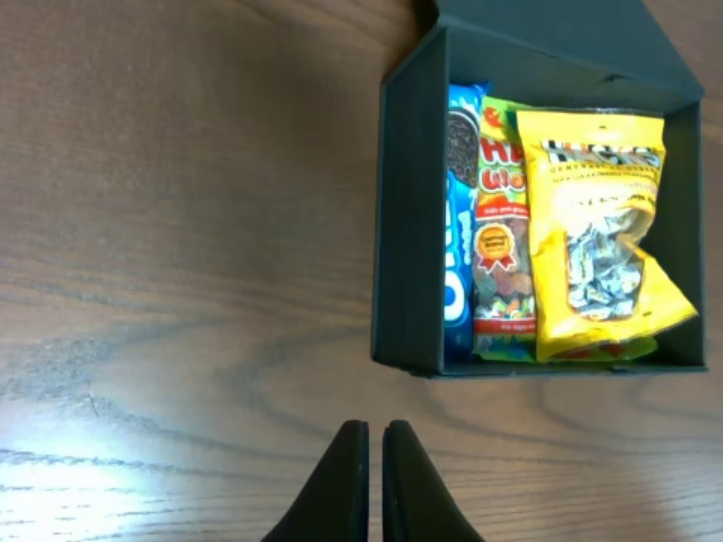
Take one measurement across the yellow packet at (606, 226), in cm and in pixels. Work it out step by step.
Real span ≈ 15.5 cm
Edge pixels: (597, 110), (617, 343)
Apparent span = √((617 - 597)² + (343 - 110)²) = 234 px
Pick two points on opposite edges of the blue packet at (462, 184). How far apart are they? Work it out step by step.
Real span ≈ 16.0 cm
Edge pixels: (454, 354), (467, 87)
Apparent span = √((467 - 454)² + (354 - 87)²) = 267 px
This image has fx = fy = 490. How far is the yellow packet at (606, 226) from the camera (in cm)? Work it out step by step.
Depth = focal length × real span / apparent span = 490 × 15.5 / 234 = 32.5 cm
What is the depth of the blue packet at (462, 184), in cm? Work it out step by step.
Depth = focal length × real span / apparent span = 490 × 16.0 / 267 = 29.4 cm
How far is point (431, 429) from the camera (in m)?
0.320
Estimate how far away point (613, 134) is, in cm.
32.8
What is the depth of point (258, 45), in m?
0.294
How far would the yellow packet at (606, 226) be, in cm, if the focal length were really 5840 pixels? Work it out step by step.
Depth = focal length × real span / apparent span = 5840 × 15.5 / 234 = 386.8 cm
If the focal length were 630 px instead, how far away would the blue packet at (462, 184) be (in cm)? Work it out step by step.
Depth = focal length × real span / apparent span = 630 × 16.0 / 267 = 37.8 cm
